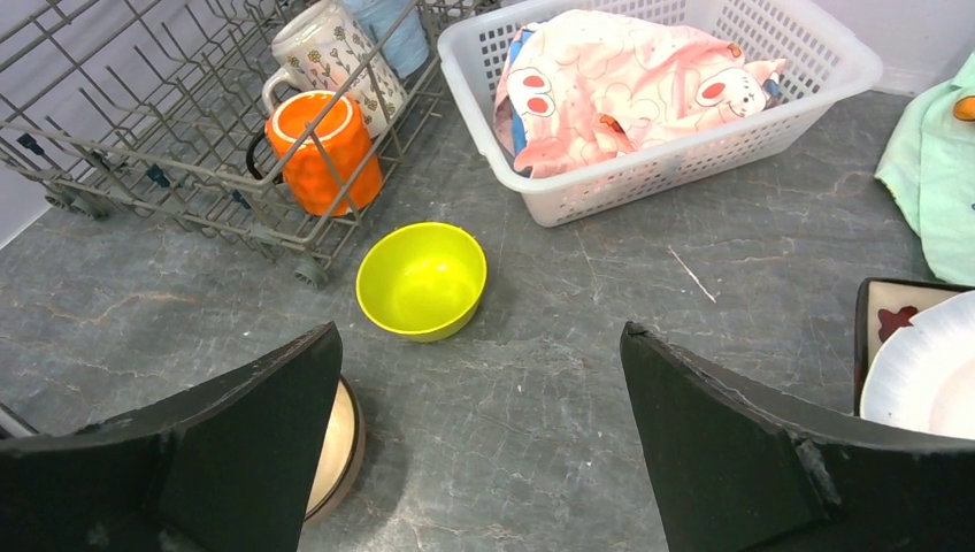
- Where does the white plate located at (x=919, y=388) sit laterally compared with the fingertips?
- Right by 23.6 cm
- Could you work out how far sideways the hand must move to line up with the orange mug located at (x=339, y=131)?
- Left by 12.1 cm
- How long is a straight line from the fingertips to the patterned mug located at (x=323, y=45)?
- 41.4 cm
- Measure the gap from the fingertips to the thin white scratch located at (x=692, y=275).
- 35.6 cm
- Determine if the end effector, advanced 16 cm along its pointing direction, would still be short of the orange mug located at (x=339, y=131).
- Yep
- you're the gripper. is the lime-green bowl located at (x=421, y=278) less than 50 cm from your fingertips?
- Yep
